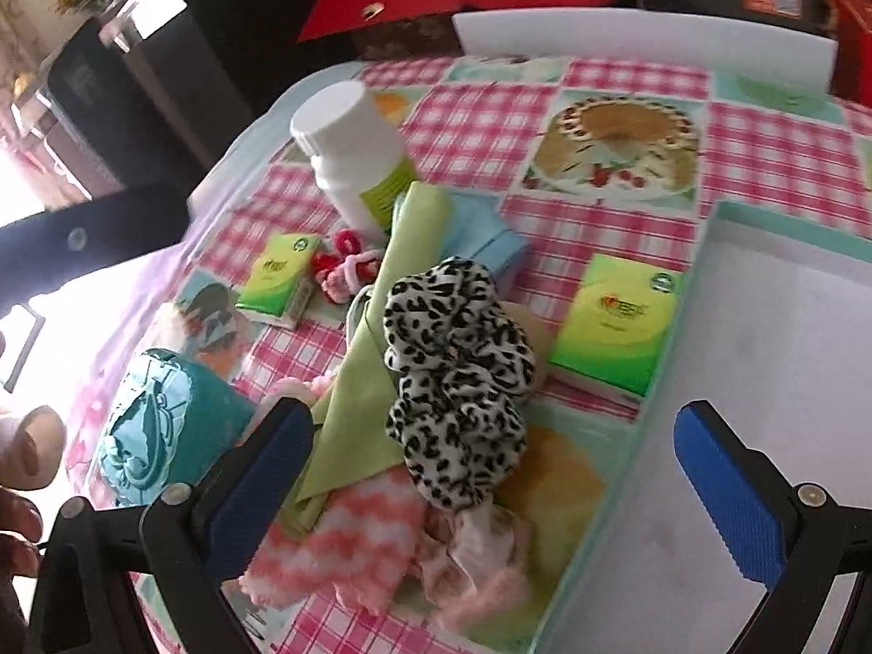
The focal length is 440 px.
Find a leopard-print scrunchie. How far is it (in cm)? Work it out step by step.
Pixel: (460, 357)
Edges: (397, 385), (531, 383)
Size in pixels = sqrt((531 - 397)^2 + (385 - 383)^2) = 134 px
Real size ≈ 5.1 cm
Depth = focal length * real size / size in pixels = 440 * 5.1 / 134 = 16.7 cm
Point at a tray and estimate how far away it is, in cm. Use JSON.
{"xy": [805, 316], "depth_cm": 17.3}
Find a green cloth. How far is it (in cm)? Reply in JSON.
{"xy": [354, 447], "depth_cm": 15.2}
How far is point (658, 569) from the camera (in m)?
0.132
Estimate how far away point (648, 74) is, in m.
0.312
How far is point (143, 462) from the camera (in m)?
0.123
